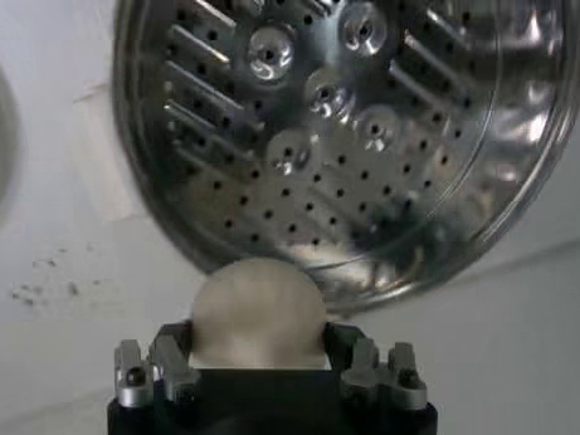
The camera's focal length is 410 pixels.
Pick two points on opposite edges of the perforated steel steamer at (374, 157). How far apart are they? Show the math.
Real size ≈ 28.5 cm
Opposite edges: (127, 157), (559, 157)
Size in pixels = 559 - 127 = 432 px
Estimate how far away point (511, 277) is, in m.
0.569
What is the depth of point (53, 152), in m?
0.448
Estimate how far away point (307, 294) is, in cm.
23.5
